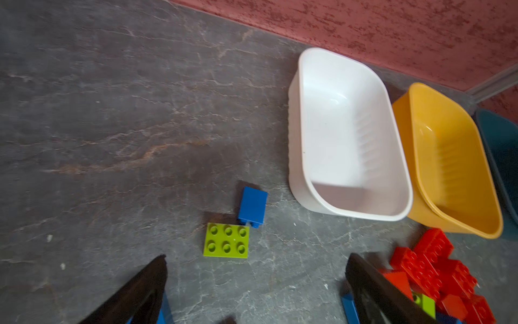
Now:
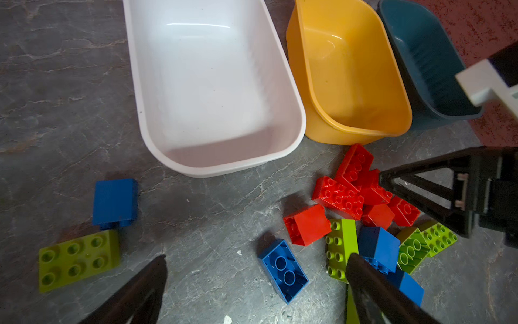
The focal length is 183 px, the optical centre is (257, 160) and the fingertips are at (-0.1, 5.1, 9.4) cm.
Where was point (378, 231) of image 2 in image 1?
[456, 322]
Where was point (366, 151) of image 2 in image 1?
[446, 239]
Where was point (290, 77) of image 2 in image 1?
[402, 156]
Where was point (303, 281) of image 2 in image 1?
out of view
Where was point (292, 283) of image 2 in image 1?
out of view
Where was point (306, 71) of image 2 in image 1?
[414, 155]
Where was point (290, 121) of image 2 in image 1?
[390, 192]
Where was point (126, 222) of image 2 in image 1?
[257, 225]
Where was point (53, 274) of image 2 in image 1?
[215, 246]
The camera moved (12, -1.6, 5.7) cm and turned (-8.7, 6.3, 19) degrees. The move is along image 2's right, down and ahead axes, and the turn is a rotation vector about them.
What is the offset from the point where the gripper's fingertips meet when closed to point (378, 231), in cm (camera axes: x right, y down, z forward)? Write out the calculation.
In image 1: (456, 322)
Lens distortion: small
Corrected for the turn = (456, 322) rotated by (8.7, -6.3, -19) degrees = (432, 210)
Disparity in x = 432 - 378 = 54 px
Pixels from centre = 432 - 257 = 175 px
Depth = (focal length · move right - pixels from centre · move ahead) / disparity = (183 · 12 - 175 · 5.7) / 54 = (2196 - 997.5) / 54 = 1198.5 / 54 = 22.2 cm
Right of the camera ≈ 14.8 cm
Down from the camera ≈ 8.1 cm
From the fingertips = (right, down, depth) - fingertips = (14.8, 8.1, 22.2) - (-0.1, 5.1, 9.4) = (14.9, 3.0, 12.8) cm
If I closed now, would that point be between the fingertips? no
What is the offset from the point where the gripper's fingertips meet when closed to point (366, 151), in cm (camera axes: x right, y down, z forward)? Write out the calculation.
In image 1: (446, 239)
Lens distortion: small
Corrected for the turn = (446, 239) rotated by (8.7, -6.3, -19) degrees = (413, 149)
Disparity in x = 413 - 366 = 47 px
Pixels from centre = 413 - 257 = 156 px
Depth = (focal length · move right - pixels from centre · move ahead) / disparity = (183 · 12 - 156 · 5.7) / 47 = (2196 - 889.2) / 47 = 1306.8 / 47 = 27.8 cm
Right of the camera = (x - centre x) · depth / focal length = (366 - 257) · 27.8 / 183 = 16.6 cm
Down from the camera = (y - centre y) · depth / focal length = (151 - 160) · 27.8 / 183 = -1.4 cm
From the fingertips = (right, down, depth) - fingertips = (16.6, -1.4, 27.8) - (-0.1, 5.1, 9.4) = (16.7, -6.5, 18.4) cm
If I closed now, would that point be between the fingertips? no
